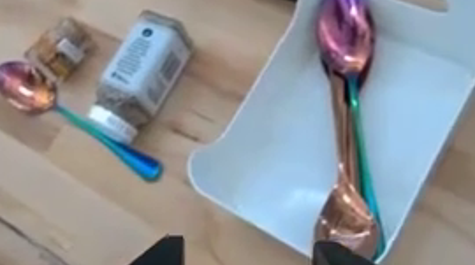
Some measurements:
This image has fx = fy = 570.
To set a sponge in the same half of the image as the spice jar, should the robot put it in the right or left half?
Left.

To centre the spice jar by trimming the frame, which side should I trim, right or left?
Right.

